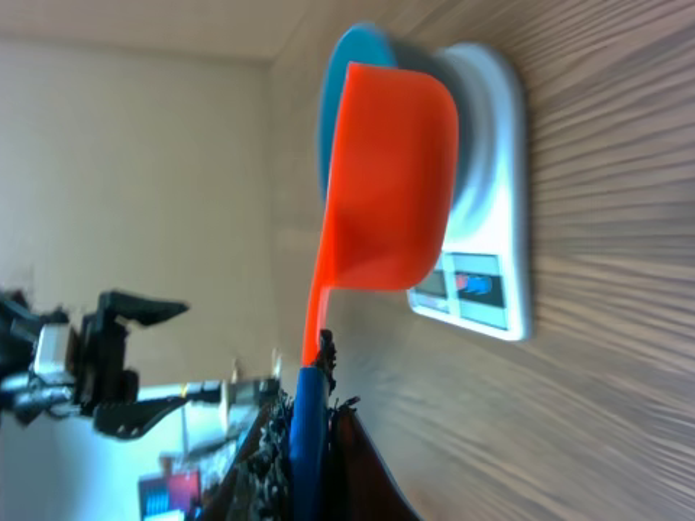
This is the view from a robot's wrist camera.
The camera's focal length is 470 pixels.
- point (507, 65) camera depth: 33.5 cm
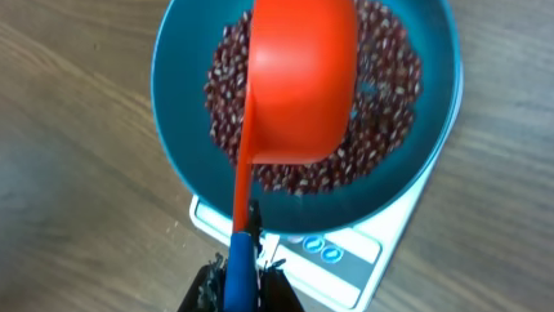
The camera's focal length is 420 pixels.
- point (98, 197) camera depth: 39.9 cm
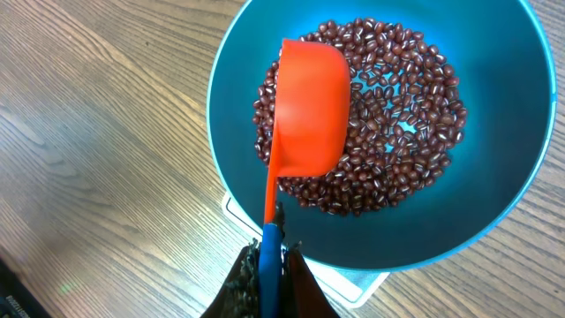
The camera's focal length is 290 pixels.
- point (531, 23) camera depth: 11.7 cm
